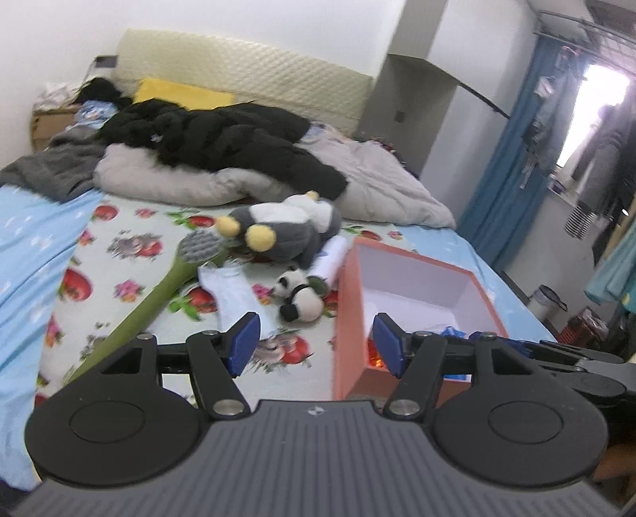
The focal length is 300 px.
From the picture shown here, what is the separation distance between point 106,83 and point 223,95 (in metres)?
0.799

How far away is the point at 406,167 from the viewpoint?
87.64 inches

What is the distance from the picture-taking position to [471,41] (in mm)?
1477

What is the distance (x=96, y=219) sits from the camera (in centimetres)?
54.0

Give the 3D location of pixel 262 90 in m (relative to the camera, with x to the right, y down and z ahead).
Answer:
(-0.374, -1.072, 1.780)

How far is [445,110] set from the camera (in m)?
1.857

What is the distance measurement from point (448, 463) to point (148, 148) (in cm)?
99.4

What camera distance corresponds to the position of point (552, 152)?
1.179 metres

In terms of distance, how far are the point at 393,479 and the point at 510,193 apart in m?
2.644

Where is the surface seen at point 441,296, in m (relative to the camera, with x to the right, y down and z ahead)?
(0.303, 0.114, 0.679)

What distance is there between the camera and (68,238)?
46.5 cm

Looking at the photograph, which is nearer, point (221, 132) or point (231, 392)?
point (231, 392)

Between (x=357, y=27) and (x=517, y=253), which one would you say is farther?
(x=517, y=253)

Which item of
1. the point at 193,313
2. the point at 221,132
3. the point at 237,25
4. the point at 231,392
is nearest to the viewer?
the point at 231,392

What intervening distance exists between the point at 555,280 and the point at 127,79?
11.313ft

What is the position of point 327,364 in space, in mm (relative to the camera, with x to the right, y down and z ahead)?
(16, 188, 468)

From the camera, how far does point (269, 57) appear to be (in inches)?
65.85

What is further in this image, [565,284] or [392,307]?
[565,284]

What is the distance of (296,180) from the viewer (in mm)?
788

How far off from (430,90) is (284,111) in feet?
4.982

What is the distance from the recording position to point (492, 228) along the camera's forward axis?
7.330 ft

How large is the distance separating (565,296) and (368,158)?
1928 mm

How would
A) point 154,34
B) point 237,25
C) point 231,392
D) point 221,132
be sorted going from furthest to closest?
1. point 237,25
2. point 154,34
3. point 221,132
4. point 231,392
